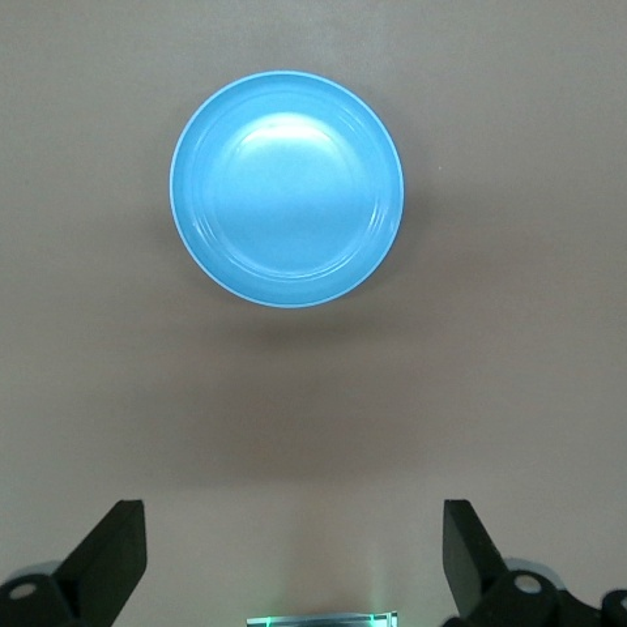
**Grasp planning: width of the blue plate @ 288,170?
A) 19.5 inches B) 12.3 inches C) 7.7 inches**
C

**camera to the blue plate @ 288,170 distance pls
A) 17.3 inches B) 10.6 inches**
A

